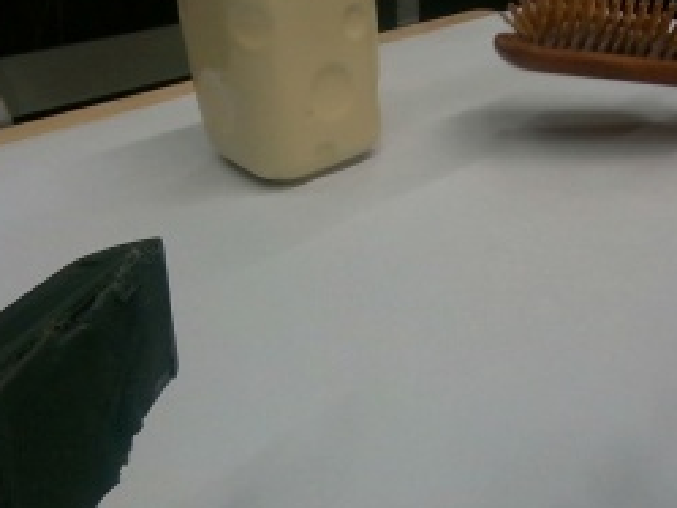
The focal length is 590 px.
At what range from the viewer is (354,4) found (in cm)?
29.0

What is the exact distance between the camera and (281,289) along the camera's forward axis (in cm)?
24.6

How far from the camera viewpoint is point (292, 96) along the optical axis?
29.2 centimetres

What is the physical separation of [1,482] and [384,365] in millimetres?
151

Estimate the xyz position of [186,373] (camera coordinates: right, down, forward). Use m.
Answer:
(-0.051, 0.041, 0.211)

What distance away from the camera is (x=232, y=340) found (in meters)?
0.22

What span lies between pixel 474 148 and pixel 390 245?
0.12m

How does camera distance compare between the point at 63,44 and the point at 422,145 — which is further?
the point at 63,44

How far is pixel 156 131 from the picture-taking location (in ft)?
1.33

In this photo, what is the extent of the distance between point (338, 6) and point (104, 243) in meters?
0.16

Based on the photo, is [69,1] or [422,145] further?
[69,1]

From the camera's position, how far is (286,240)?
0.28 m

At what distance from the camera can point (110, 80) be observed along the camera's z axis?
174.0 centimetres

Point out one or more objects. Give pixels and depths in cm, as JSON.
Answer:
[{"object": "cup", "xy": [278, 50], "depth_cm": 27.8}, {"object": "hairbrush", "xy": [632, 44], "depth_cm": 30.1}]

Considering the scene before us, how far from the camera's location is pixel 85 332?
0.241 ft

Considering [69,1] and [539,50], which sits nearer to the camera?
[539,50]

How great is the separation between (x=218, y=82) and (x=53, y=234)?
10.9cm

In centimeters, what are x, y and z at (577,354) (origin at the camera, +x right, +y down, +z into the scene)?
(8.3, 3.5, 19.7)
